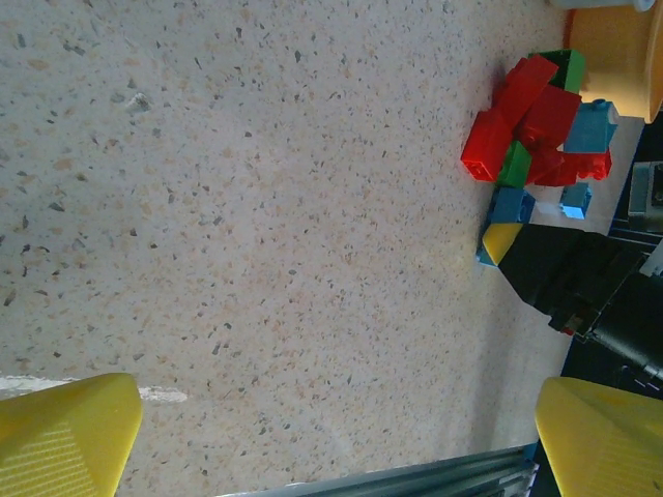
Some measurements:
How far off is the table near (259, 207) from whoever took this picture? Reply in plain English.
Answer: Estimated at 166mm.
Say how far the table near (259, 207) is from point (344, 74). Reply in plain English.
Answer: About 74mm apart.
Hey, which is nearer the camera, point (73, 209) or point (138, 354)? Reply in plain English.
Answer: Looks like point (73, 209).
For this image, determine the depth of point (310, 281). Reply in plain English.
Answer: Roughly 197mm.
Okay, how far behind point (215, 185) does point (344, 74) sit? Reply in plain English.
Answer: About 33mm.
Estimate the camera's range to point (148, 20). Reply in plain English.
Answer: Maybe 122mm.
